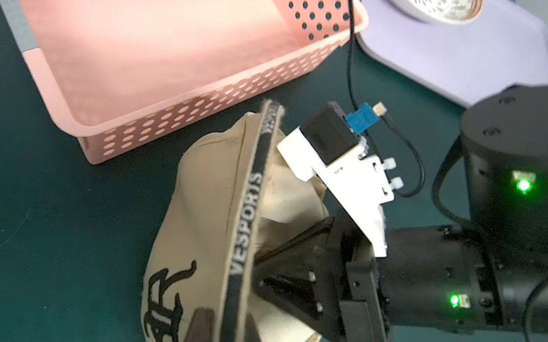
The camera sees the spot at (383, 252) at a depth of 17.5 cm.
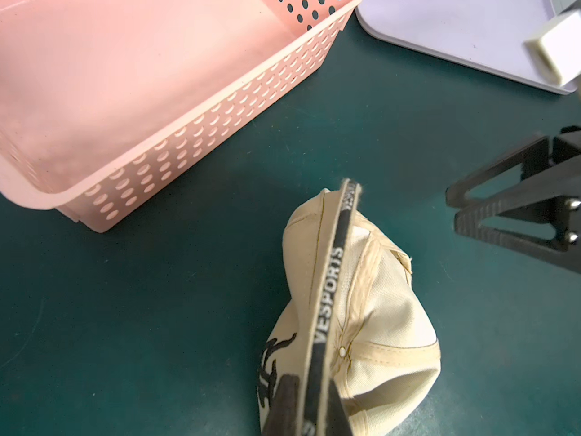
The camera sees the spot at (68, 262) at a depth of 21.9 cm.
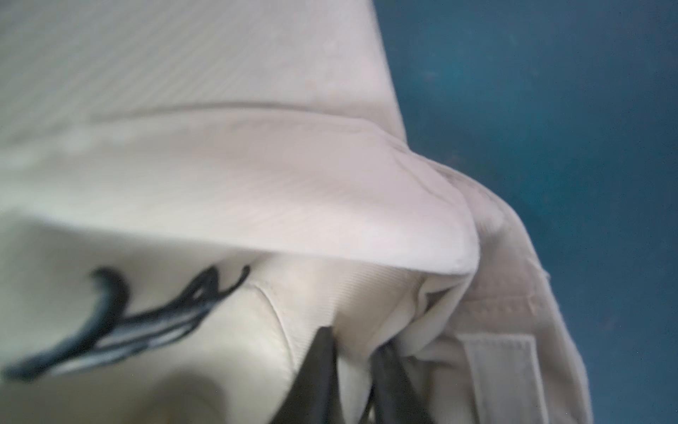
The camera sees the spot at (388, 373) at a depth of 6.9 cm.
